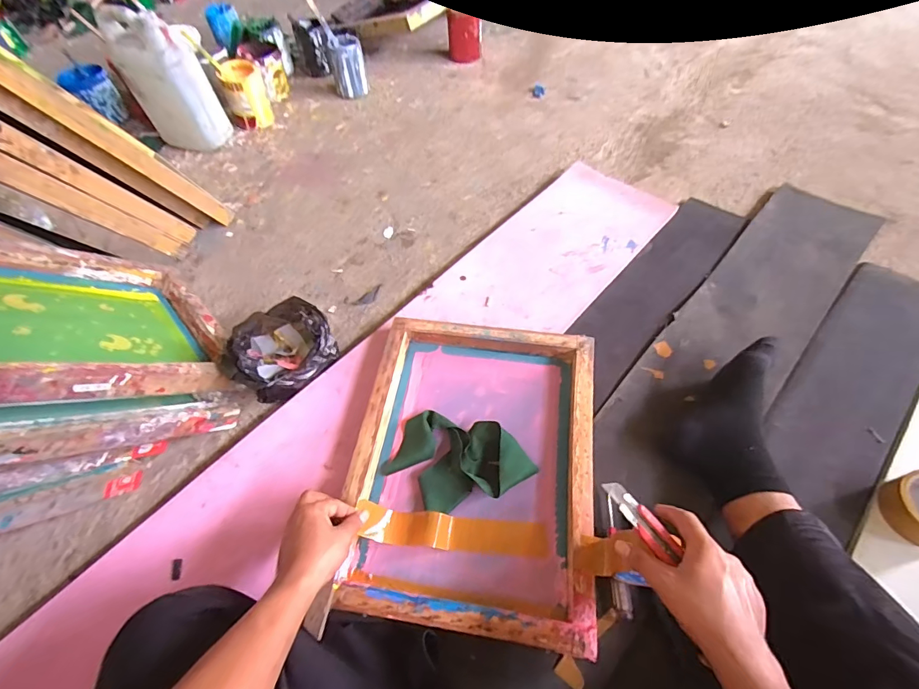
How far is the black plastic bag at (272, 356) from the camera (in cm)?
77.0
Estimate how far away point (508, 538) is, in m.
0.57
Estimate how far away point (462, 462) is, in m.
0.65
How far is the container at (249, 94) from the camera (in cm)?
117.7
